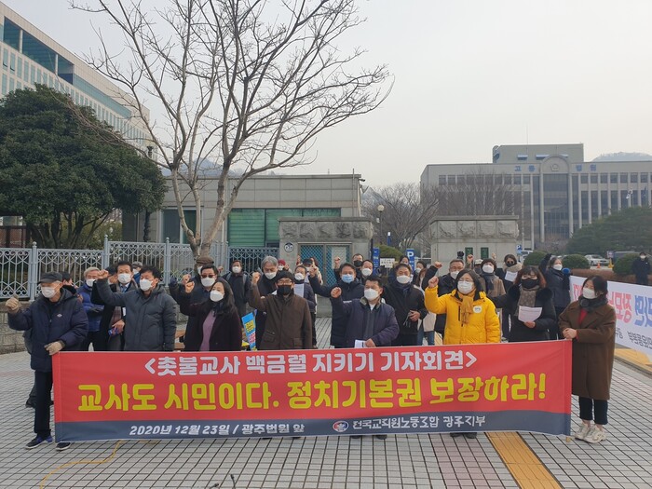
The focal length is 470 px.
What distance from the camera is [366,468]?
4.10 metres

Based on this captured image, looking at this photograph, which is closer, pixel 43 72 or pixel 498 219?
pixel 498 219

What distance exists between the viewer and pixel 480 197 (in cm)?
3697

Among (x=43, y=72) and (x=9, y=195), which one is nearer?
(x=9, y=195)

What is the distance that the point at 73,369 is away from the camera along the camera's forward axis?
458cm

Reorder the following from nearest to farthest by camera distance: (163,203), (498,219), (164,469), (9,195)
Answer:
(164,469) → (9,195) → (498,219) → (163,203)

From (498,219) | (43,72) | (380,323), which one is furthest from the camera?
(43,72)

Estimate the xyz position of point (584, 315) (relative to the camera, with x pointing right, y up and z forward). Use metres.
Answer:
(2.60, -0.71, 4.73)

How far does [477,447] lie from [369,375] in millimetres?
1253

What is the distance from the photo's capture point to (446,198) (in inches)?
1455

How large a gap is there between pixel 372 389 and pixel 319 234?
10.7 meters

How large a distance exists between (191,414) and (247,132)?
7.20 metres

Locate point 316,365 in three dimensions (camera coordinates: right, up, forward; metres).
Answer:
(-0.09, -1.17, 4.55)

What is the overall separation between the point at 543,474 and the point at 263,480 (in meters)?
2.36

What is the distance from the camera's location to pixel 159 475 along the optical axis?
3988mm

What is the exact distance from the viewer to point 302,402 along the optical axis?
179 inches

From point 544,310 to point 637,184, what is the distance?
284 ft

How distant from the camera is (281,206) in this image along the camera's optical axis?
65.0 ft

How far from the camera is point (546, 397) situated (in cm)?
464

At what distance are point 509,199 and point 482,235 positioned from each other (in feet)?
76.6

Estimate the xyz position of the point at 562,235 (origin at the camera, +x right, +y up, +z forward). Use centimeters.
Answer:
(3839, 151, 7638)

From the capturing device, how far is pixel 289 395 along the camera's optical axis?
4.54 meters

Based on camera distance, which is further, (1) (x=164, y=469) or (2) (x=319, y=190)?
(2) (x=319, y=190)
